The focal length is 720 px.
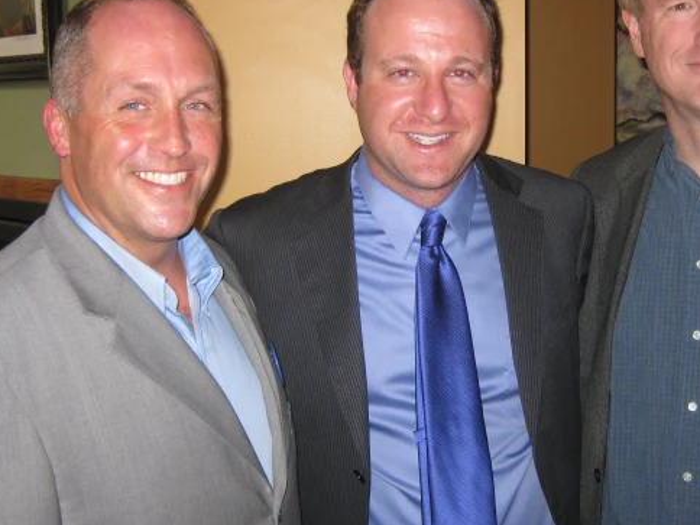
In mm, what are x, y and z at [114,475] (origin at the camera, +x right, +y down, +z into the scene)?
(-369, 335, 1178)

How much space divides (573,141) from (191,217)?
3916mm

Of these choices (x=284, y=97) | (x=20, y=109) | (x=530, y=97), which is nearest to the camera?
(x=284, y=97)

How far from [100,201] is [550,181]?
118 cm

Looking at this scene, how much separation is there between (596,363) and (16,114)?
8.24ft

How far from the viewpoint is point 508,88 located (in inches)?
93.6

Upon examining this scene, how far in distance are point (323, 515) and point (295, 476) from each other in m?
0.20

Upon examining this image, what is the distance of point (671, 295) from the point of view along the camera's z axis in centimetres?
170

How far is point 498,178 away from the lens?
194cm

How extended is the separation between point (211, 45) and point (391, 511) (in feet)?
3.63

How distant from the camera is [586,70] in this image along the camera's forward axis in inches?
187

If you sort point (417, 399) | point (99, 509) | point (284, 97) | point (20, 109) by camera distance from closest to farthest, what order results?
1. point (99, 509)
2. point (417, 399)
3. point (284, 97)
4. point (20, 109)

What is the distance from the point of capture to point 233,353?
1524 mm

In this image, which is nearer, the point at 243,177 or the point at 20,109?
the point at 243,177

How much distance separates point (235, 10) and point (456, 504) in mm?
1674

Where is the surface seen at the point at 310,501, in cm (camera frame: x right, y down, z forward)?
(-9, 55, 170)

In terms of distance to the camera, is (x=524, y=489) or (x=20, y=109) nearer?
(x=524, y=489)

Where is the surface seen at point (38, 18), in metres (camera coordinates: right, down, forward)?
(-1.16, -0.92, 2.77)

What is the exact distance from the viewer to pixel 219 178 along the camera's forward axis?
8.05 feet

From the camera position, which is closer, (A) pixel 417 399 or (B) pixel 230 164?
(A) pixel 417 399

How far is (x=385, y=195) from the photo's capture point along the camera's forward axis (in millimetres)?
1806

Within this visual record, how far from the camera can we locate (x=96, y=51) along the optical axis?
1.38 metres

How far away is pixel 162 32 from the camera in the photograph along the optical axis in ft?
4.60
